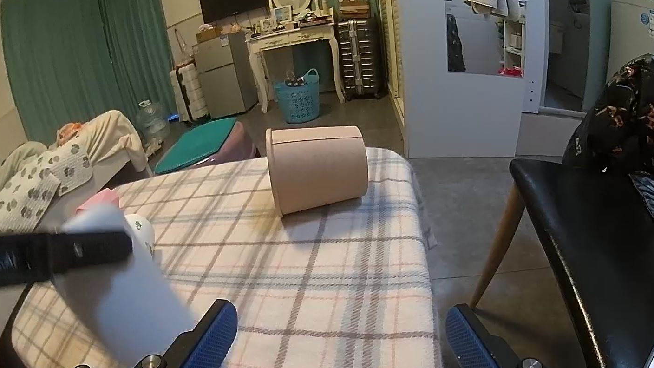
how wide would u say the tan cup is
8.7 cm

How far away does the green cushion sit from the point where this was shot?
67.6 cm

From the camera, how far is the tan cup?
24.7 cm

